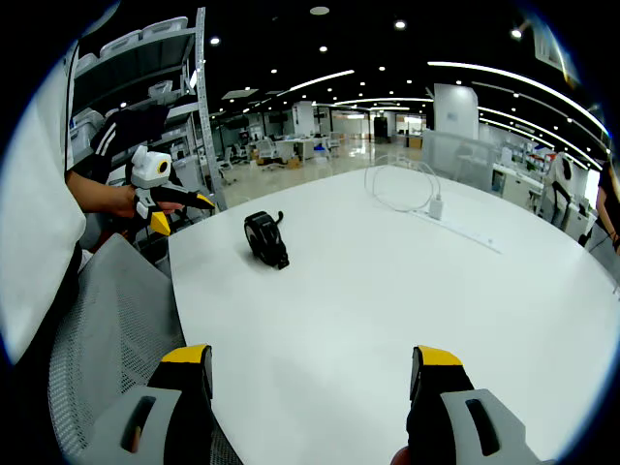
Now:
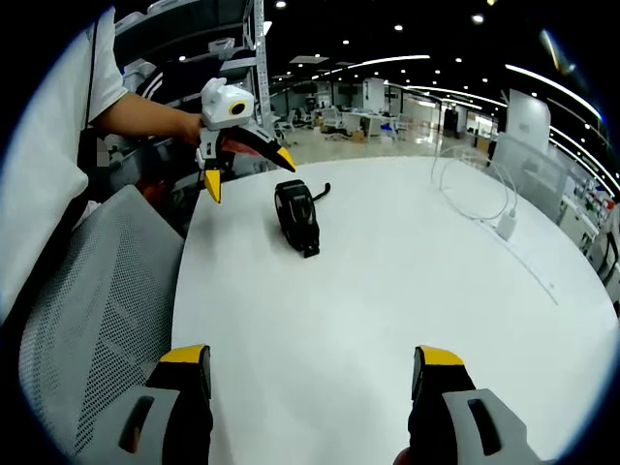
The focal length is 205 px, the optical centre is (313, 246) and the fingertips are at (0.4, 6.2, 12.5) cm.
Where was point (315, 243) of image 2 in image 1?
[284, 257]
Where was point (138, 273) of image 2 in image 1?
[140, 312]
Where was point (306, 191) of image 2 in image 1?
[270, 218]
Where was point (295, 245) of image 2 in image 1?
[269, 262]
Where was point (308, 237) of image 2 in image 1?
[278, 253]
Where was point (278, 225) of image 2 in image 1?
[250, 250]
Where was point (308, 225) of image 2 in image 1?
[276, 244]
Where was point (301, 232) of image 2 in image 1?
[272, 251]
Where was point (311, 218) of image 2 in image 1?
[277, 239]
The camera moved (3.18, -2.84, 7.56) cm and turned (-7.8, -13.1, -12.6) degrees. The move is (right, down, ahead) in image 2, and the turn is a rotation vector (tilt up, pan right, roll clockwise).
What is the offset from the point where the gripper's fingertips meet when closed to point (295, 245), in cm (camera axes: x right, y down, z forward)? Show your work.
In image 1: (269, 262)
Lens distortion: small
Corrected for the turn = (269, 262) rotated by (7.8, 13.1, 12.6) degrees = (317, 229)
Shift in x = 317 - 295 = 22 px
Pixels from centre = 317 - 313 = 4 px
Depth = (focal length · move right - pixels from centre · move ahead) / shift = (205 · 3.18 - 4 · 7.56) / 22 = (651.9 - 30.24) / 22 = 621.66 / 22 = 28.3 cm
Right of the camera = (x - centre x) · depth / focal length = (295 - 313) · 28.3 / 205 = -2.5 cm
Down from the camera = (y - centre y) · depth / focal length = (245 - 246) · 28.3 / 205 = -0.1 cm
Offset = (right, down, depth) - fingertips = (-2.5, -0.1, 28.3) - (0.4, 6.2, 12.5) = (-2.9, -6.3, 15.8) cm
Between the fingers? no
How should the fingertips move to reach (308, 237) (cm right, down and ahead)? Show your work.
In image 1: (278, 253)
Lens distortion: small
Corrected for the turn = (278, 253) rotated by (7.8, 13.1, 12.6) degrees = (327, 223)
Shift in x = 327 - 308 = 19 px
Pixels from centre = 327 - 313 = 14 px
Depth = (focal length · move right - pixels from centre · move ahead) / shift = (205 · 3.18 - 14 · 7.56) / 19 = (651.9 - 105.84) / 19 = 546.06 / 19 = 28.7 cm
Right of the camera = (x - centre x) · depth / focal length = (308 - 313) · 28.7 / 205 = -0.7 cm
Down from the camera = (y - centre y) · depth / focal length = (237 - 246) · 28.7 / 205 = -1.3 cm
Offset = (right, down, depth) - fingertips = (-0.7, -1.3, 28.7) - (0.4, 6.2, 12.5) = (-1.1, -7.5, 16.2) cm
Between the fingers? no
